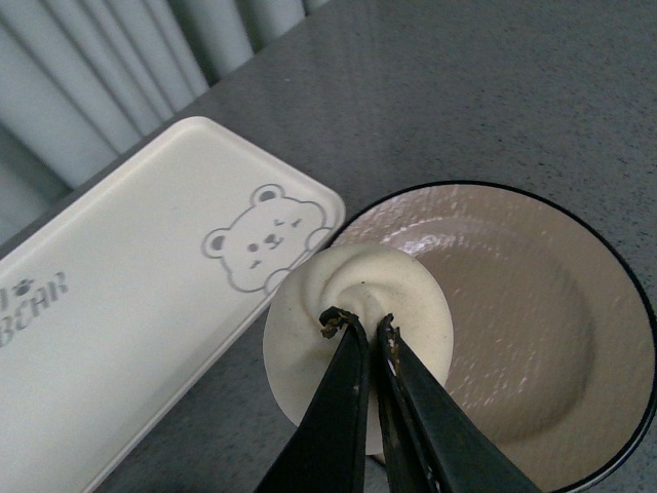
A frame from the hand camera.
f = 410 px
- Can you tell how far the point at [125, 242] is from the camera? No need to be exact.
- The point at [125, 242] sits about 43 centimeters away.
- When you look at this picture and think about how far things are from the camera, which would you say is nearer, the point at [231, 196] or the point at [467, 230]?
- The point at [467, 230] is closer.
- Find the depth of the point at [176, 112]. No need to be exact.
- Around 53 centimeters.
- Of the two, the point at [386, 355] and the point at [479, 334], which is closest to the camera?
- Going with the point at [386, 355].
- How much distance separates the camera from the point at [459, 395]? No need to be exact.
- Depth: 26 centimeters.
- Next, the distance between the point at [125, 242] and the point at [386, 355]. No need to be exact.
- That's roughly 41 centimeters.
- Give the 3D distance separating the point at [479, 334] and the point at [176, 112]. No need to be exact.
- It comes to 46 centimeters.
